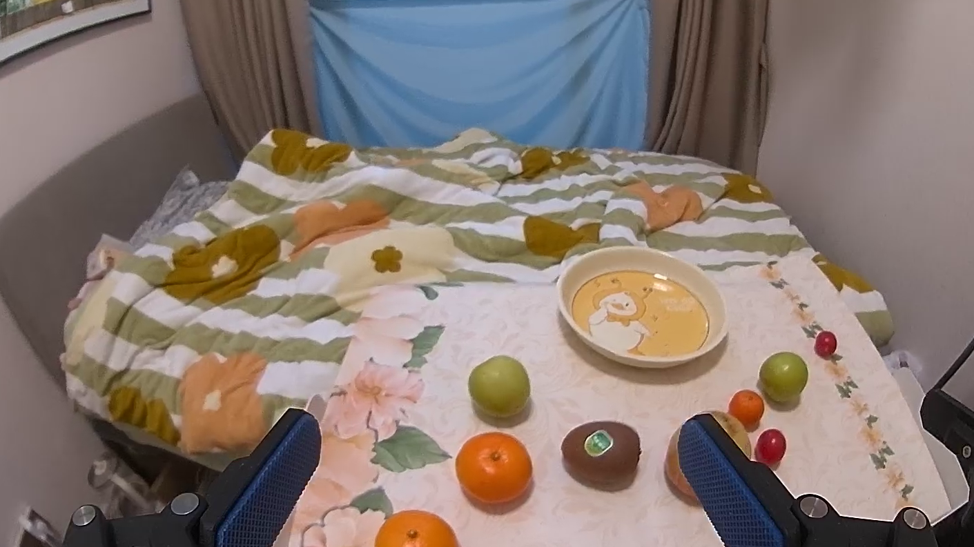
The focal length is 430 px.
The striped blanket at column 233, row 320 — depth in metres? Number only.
0.777
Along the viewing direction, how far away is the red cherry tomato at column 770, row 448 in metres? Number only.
0.303
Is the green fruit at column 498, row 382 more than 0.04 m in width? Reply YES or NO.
YES
